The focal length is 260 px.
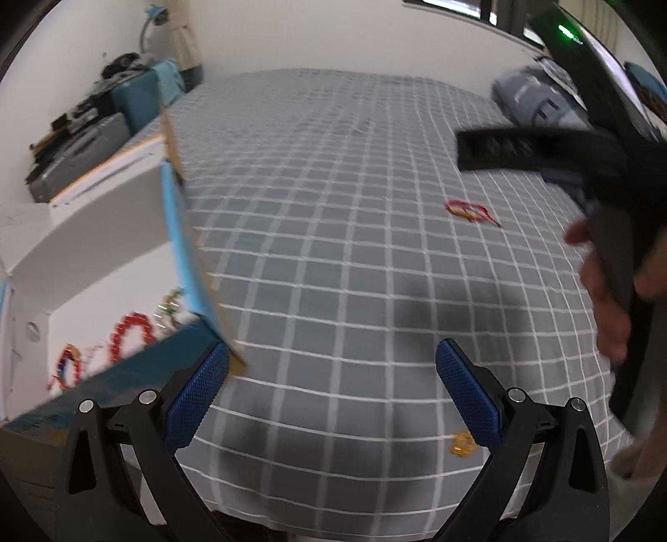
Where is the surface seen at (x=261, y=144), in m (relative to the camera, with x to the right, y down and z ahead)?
(-0.161, -0.298, 0.521)

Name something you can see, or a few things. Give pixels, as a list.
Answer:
- multicoloured bracelet (67,369)
- box (104,234)
- pale greenish strand (169,307)
- red beaded bracelet (131,336)

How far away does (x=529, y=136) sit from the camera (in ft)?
0.25

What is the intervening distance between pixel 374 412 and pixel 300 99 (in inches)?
35.65

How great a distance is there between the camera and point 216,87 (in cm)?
82.6

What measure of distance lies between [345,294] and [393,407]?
128 millimetres

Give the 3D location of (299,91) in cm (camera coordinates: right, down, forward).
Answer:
(-11.6, -66.8, 76.2)

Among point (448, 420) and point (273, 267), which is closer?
point (448, 420)

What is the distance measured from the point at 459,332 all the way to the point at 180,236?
0.920ft

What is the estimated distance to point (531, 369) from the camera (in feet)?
0.71

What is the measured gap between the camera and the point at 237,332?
25.0cm

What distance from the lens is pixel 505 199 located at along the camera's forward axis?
1.380 feet

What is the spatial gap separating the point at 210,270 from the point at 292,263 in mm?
104

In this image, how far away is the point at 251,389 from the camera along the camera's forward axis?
0.21 metres

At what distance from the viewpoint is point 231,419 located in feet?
0.63

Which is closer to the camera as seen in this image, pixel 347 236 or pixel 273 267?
pixel 273 267

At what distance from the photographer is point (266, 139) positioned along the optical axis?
1.774 ft

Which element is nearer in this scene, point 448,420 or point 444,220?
point 448,420
